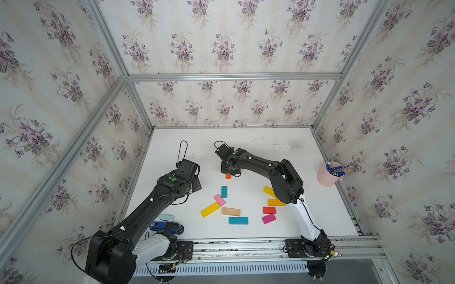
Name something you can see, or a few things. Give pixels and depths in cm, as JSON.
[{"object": "natural wood block", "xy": [228, 211], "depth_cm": 85.6}, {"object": "long teal wooden block", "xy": [232, 220], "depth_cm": 82.4}, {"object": "red wooden block", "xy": [271, 210], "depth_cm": 85.5}, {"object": "aluminium mounting rail", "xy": [180, 250], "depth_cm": 73.7}, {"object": "magenta wooden block", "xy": [268, 218], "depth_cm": 83.5}, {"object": "blue stapler", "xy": [178, 228], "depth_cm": 79.9}]
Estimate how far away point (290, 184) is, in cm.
59.0
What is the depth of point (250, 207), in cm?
86.9
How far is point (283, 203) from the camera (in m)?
0.61
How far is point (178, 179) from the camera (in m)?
0.58
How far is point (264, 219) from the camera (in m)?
0.83
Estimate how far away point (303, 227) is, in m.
0.63
